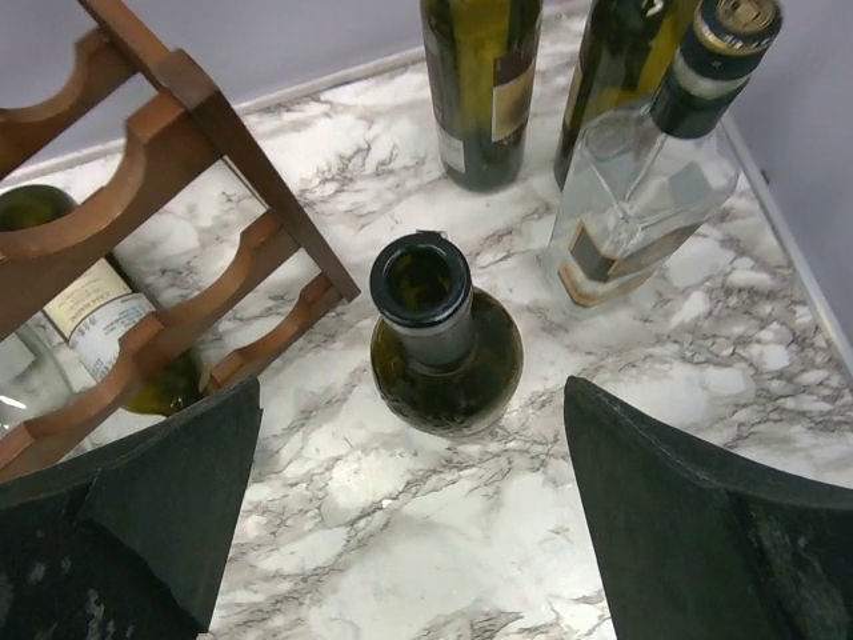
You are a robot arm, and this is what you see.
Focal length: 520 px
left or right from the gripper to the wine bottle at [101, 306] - left
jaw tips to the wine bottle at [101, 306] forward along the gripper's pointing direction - 183 mm
